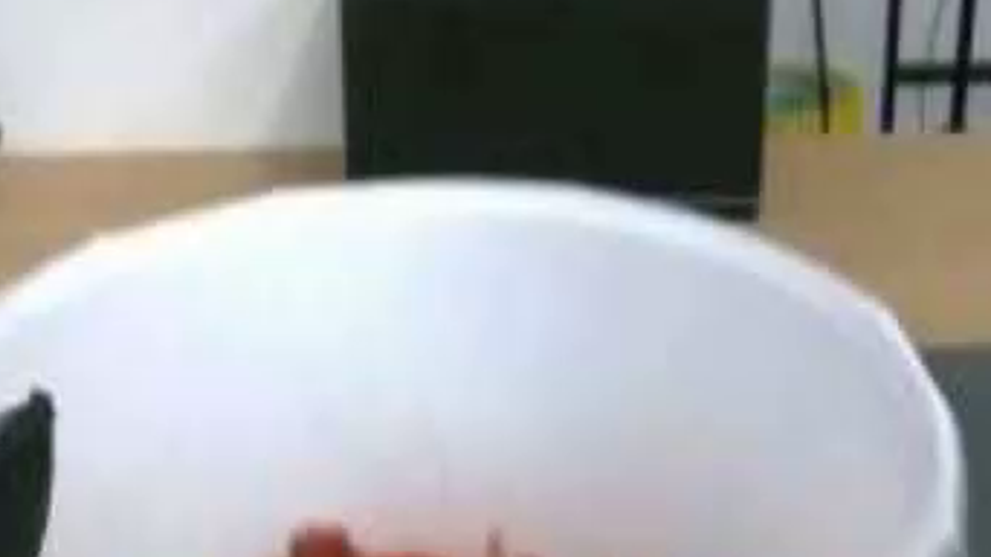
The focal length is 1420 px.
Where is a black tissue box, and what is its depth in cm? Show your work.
Location: (621, 79)
Edge pixels: (342, 55), (767, 75)
Apparent size = sqrt((767 - 342)**2 + (75 - 55)**2) = 425 px
Real size ~ 19.8 cm
Distance from the camera = focal length * real size / apparent size = 1420 * 19.8 / 425 = 66.2 cm
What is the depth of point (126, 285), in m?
0.368
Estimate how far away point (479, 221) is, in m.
0.399
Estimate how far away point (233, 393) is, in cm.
38.9
